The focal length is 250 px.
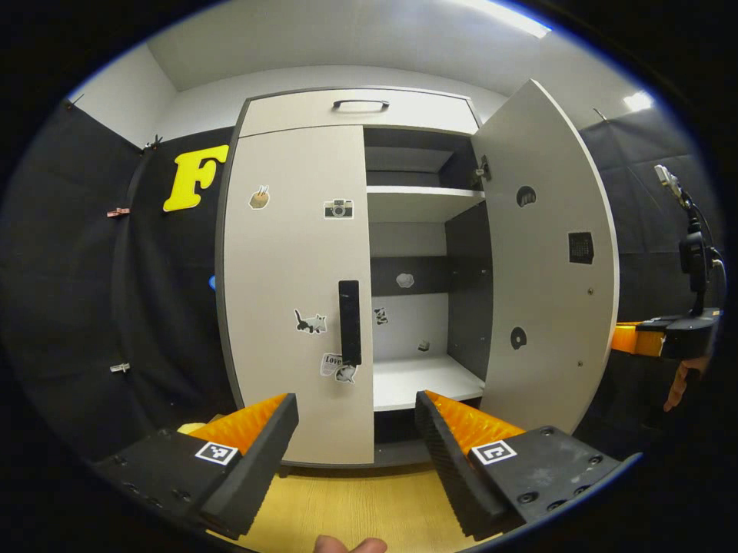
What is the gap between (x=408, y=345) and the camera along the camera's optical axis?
71.8 cm

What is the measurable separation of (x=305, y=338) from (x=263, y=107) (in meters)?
0.564

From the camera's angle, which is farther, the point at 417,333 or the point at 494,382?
the point at 417,333

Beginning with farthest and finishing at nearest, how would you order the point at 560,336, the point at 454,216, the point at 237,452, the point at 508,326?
1. the point at 454,216
2. the point at 508,326
3. the point at 560,336
4. the point at 237,452

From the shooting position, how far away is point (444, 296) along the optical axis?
72.9 cm

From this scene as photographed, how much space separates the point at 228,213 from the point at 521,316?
55.0cm

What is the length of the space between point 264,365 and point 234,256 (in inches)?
8.86

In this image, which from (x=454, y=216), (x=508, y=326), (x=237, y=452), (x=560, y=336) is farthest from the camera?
(x=454, y=216)

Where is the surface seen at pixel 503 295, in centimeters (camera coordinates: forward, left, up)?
(41.4, -25.5, -3.8)

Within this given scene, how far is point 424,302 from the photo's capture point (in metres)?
0.723

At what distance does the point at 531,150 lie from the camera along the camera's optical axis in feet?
0.874

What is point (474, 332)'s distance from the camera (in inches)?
21.60

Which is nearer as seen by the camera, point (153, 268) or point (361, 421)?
point (361, 421)

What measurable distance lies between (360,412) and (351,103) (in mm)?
718

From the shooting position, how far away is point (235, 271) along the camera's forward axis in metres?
0.379

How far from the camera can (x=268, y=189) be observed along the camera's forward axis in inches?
15.17

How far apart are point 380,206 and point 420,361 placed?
502mm

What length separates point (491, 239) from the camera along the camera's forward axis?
0.448m

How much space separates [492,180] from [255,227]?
0.452 meters

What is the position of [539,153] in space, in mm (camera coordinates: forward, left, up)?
(253, -254, 205)

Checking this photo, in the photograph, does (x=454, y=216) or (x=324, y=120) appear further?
(x=454, y=216)

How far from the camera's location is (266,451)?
2.94 inches

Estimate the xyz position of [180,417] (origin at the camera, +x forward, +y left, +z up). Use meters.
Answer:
(0.694, 0.859, -0.741)
